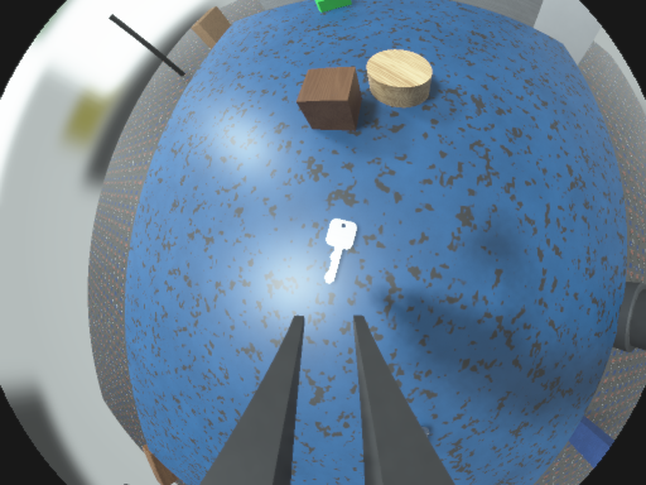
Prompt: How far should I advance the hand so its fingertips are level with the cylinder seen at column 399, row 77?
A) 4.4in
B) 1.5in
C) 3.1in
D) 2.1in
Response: A) 4.4in

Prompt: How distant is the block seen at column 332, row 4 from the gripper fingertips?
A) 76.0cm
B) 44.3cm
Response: B) 44.3cm

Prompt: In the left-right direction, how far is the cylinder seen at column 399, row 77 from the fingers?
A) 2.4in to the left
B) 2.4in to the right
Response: B) 2.4in to the right

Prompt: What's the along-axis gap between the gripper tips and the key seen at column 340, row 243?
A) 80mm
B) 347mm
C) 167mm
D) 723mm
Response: A) 80mm

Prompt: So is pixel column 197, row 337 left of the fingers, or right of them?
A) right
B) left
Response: B) left

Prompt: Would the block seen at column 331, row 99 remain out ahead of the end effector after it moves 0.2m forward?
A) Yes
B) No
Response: B) No

